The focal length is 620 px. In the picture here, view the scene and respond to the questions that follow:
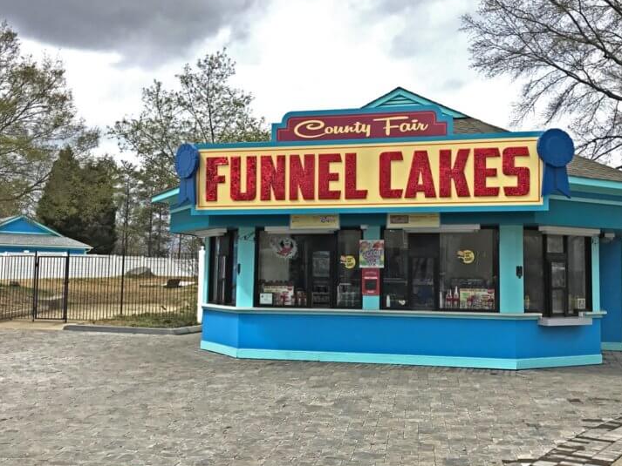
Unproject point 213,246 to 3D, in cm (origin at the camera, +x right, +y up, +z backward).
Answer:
(-214, -31, -1400)

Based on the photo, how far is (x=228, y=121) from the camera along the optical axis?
3215 cm

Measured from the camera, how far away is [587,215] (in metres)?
11.6

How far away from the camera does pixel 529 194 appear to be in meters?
10.0

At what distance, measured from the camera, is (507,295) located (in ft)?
35.6

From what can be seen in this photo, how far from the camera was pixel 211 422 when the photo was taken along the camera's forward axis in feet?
24.2

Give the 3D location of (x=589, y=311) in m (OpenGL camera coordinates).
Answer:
(5.31, -1.50, -11.51)

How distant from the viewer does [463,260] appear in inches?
441

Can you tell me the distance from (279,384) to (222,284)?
401 cm

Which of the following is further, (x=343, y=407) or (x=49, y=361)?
(x=49, y=361)

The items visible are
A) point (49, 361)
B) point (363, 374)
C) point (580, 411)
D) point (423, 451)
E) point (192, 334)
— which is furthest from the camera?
point (192, 334)

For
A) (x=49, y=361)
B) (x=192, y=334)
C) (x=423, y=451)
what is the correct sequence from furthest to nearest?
(x=192, y=334), (x=49, y=361), (x=423, y=451)

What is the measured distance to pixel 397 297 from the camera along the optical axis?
37.6 ft

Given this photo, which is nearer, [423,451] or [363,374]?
[423,451]

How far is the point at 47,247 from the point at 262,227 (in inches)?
1480

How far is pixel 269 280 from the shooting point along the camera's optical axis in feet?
40.0

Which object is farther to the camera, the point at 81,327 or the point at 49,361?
the point at 81,327

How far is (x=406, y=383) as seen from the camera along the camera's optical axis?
9505mm

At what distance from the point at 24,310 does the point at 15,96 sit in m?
13.4

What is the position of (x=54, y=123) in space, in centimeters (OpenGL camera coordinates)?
(-1267, 547, -3196)

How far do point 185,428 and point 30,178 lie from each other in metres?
28.5

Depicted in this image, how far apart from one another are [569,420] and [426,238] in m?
4.73

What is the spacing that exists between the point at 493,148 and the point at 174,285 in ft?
73.5
